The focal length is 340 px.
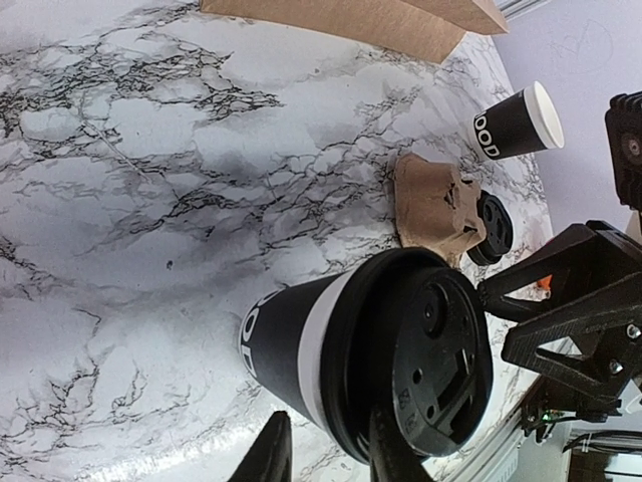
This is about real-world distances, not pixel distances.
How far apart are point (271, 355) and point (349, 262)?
0.127 meters

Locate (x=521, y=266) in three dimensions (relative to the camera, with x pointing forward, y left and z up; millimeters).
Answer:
(153, -99, -10)

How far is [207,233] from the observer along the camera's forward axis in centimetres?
19.6

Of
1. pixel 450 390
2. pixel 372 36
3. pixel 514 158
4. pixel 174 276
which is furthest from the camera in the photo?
pixel 514 158

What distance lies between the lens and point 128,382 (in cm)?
15.5

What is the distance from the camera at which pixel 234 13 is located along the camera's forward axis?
22.1 cm

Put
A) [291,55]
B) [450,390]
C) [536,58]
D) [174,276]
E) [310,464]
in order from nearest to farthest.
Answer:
[450,390]
[174,276]
[310,464]
[291,55]
[536,58]

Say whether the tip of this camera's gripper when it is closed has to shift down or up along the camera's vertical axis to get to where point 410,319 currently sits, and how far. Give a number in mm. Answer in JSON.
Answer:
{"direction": "up", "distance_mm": 30}

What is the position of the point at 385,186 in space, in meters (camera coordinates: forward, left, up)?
(0.291, -0.051, 0.054)

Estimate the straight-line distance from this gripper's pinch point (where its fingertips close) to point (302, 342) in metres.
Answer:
0.032

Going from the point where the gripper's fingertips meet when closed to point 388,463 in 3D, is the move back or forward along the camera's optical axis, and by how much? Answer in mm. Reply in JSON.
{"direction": "back", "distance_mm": 29}

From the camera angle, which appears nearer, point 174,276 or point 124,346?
point 124,346

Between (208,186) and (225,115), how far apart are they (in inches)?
2.09

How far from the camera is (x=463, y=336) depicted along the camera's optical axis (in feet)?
0.410

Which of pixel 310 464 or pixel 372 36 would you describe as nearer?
pixel 310 464

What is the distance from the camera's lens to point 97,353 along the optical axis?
14.8 cm

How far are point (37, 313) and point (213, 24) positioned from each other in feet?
0.759

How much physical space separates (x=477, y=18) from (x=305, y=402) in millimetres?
377

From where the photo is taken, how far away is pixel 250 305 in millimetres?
205

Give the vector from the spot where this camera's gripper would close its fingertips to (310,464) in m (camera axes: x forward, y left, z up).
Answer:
(0.117, 0.013, -0.102)

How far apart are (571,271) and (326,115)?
0.212 metres

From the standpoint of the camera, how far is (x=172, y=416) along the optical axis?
165mm

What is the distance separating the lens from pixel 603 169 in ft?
1.671

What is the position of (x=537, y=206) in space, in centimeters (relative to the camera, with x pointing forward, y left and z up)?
(52.4, -37.5, 7.4)

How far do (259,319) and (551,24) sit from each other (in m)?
0.818

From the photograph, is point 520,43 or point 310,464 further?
point 520,43

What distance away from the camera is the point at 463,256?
1.147ft
